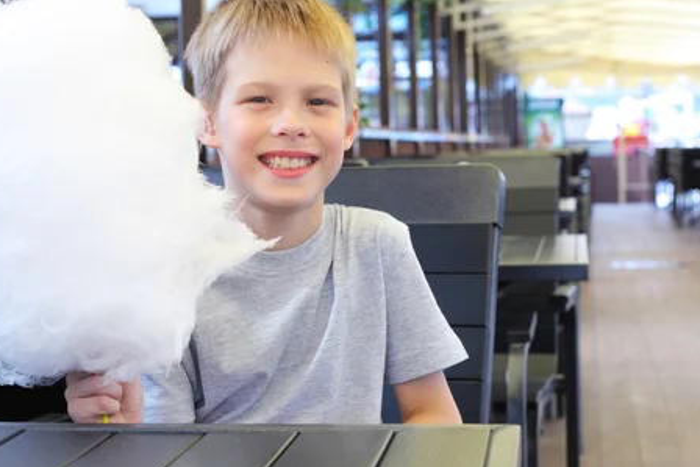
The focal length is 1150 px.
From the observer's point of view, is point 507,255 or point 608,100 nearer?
point 507,255

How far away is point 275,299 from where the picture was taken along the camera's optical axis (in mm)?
1497

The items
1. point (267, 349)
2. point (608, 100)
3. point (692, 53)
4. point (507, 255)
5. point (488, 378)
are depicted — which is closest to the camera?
point (267, 349)

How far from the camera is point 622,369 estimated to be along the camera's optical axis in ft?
17.7

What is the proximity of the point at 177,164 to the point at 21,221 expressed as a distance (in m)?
0.15

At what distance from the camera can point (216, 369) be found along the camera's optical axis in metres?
1.48

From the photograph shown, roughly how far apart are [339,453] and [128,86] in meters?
0.38

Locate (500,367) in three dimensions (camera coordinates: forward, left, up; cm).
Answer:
(290, -38, -34)

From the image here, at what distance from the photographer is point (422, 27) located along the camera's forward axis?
11448mm

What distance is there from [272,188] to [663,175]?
50.0ft

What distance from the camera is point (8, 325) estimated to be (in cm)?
99

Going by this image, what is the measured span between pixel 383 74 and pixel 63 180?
317 inches

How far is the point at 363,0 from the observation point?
795 centimetres

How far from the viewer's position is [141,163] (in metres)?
1.03

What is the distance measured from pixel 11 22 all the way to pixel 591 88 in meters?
23.5

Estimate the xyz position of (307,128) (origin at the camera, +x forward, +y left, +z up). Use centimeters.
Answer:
(146, 5, 13)

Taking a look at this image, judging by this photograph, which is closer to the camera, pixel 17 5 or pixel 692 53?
pixel 17 5

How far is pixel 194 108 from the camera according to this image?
3.61 ft

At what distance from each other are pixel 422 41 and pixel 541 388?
876cm

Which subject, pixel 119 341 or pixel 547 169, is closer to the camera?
pixel 119 341

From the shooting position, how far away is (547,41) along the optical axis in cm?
1778

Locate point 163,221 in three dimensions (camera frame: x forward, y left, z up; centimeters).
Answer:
(103, 17, 1)

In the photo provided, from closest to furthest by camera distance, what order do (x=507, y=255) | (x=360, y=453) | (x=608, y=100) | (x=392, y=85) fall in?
(x=360, y=453) → (x=507, y=255) → (x=392, y=85) → (x=608, y=100)
